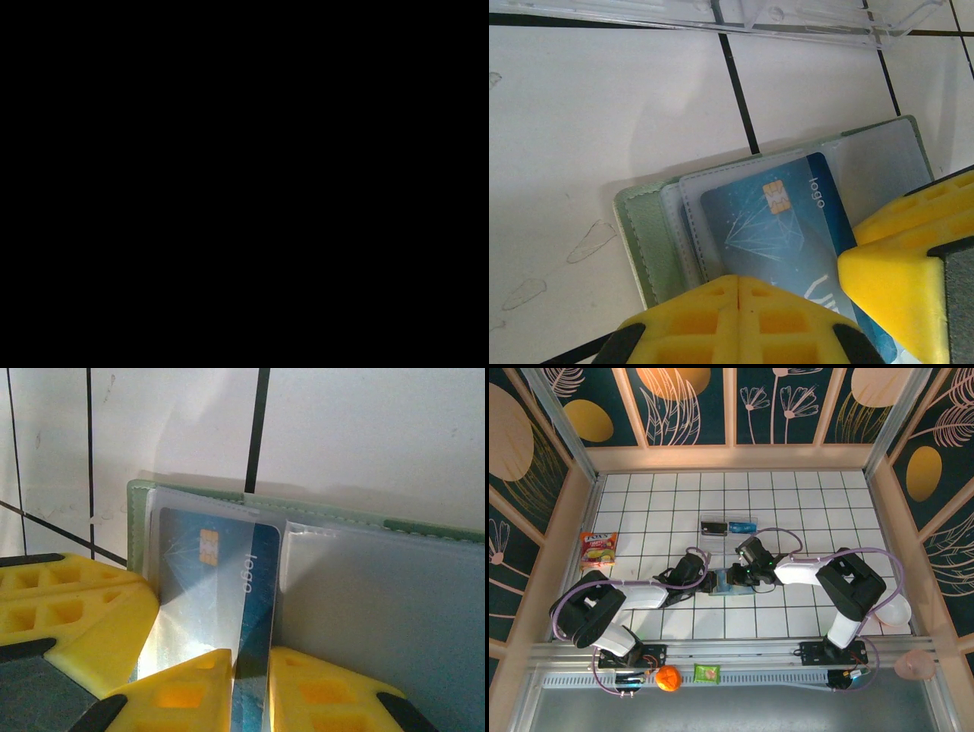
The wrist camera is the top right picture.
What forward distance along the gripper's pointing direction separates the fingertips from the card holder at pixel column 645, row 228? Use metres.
About 0.009 metres.
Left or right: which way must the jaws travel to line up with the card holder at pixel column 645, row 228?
Left, no doubt.
